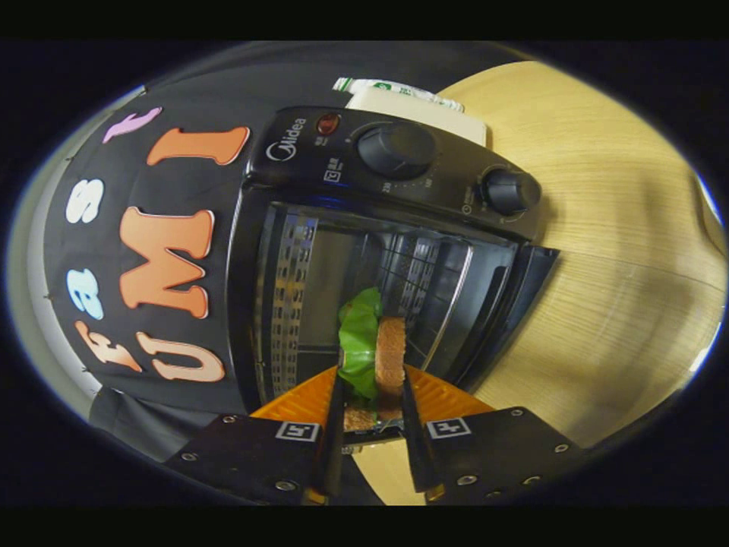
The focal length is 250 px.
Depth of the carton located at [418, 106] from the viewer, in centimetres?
About 16.4 cm from the camera.
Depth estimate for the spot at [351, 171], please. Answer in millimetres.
Somewhere near 98 mm.
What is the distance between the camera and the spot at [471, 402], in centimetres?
9.0 cm from the camera.
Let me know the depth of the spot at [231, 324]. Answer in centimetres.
Its depth is about 11.8 cm.
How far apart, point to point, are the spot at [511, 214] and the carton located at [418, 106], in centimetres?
About 13.8 cm.
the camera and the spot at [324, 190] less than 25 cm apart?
yes
